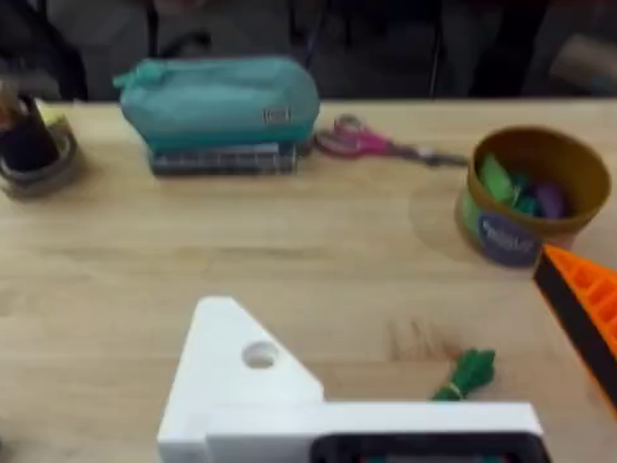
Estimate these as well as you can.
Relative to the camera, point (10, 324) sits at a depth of 50.7 cm.
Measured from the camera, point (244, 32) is 245.0 cm away.
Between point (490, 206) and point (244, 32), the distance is 228.8 cm.
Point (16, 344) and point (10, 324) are 2.6 cm apart.
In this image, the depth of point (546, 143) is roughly 52.0 cm.
